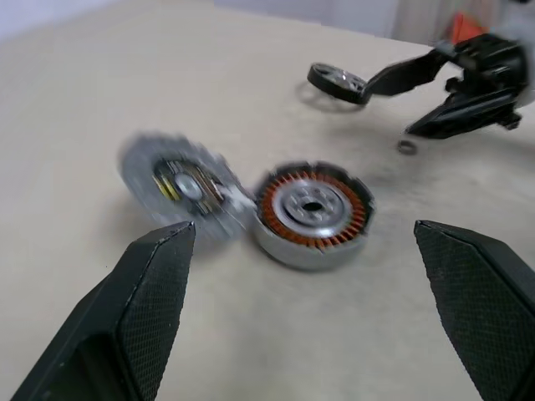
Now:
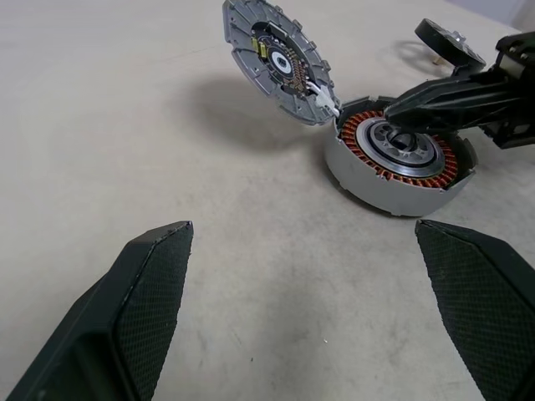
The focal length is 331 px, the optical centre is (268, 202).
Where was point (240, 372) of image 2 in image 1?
out of view
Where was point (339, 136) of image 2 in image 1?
[263, 221]
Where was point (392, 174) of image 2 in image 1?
[312, 244]
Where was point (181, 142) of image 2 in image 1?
hidden
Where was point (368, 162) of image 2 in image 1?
[290, 239]
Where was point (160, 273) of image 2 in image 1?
on the gripper
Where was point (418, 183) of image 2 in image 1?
[334, 245]
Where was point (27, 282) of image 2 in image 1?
out of view
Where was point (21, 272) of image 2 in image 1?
out of view
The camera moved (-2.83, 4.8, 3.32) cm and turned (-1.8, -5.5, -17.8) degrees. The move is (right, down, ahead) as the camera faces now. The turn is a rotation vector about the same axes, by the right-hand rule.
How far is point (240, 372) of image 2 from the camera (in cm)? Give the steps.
In image 1: out of view, so can't triangulate
Estimated depth: about 12.8 cm
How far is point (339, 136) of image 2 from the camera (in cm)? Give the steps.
In image 1: (263, 221)
Lens distortion: small
Corrected for the turn = (263, 221) rotated by (1.8, 5.5, 17.8) degrees = (290, 213)
Disparity in y = 213 - 136 = 77 px
Pixels from centre = 213 - 202 = 11 px
Depth = (focal length * move down - pixels from centre * move ahead) / disparity = (331 * 4.8 - 11 * 3.32) / 77 = (1588.8 - 36.52) / 77 = 1552.28 / 77 = 20.2 cm
